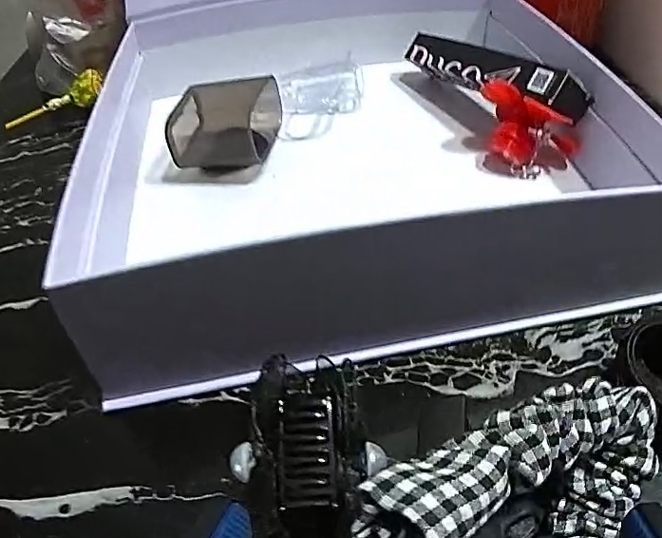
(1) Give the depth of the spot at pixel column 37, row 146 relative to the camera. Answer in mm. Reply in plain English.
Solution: Maybe 335 mm.
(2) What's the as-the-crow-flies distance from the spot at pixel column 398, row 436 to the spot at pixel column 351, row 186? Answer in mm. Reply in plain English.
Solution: My estimate is 127 mm.
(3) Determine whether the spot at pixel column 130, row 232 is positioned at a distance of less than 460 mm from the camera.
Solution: yes
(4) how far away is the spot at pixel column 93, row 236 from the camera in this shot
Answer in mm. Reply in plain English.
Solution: Somewhere near 203 mm.
